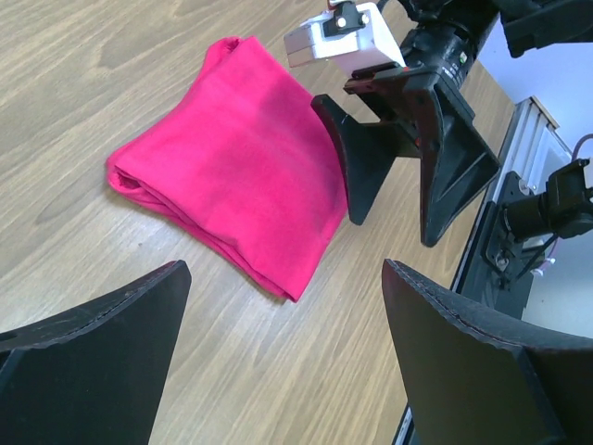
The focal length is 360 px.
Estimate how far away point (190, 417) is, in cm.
29.5
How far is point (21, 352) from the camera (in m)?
0.061
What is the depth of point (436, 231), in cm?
26.7
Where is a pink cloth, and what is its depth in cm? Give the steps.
Pixel: (239, 166)
Edge pixels: (175, 107), (342, 217)
Span in the image = √((342 − 175)² + (217 − 107)²) = 200 px
Actual span ≈ 20.2 cm
Distance from the camera = focal length × actual span / span in the image = 360 × 20.2 / 200 = 36.4 cm
